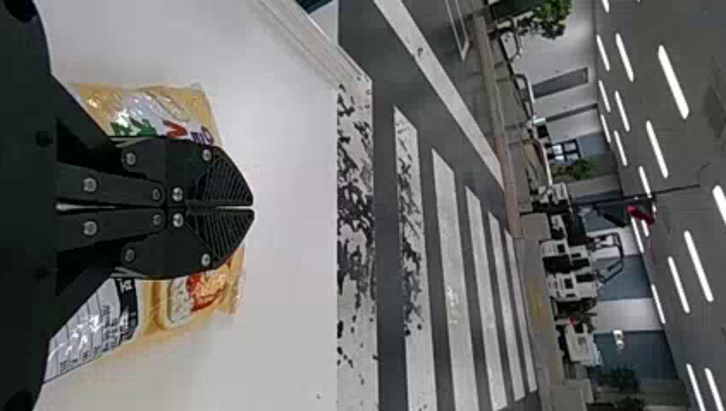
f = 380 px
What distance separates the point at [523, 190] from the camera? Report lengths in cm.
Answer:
698.1 cm
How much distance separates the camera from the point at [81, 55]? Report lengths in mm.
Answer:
268 mm
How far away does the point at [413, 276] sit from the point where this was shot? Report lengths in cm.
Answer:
247.2 cm
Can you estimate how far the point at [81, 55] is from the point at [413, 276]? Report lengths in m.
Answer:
2.341 m
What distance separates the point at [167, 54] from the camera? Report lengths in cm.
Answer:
32.8 cm
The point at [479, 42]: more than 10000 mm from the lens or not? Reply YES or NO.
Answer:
NO
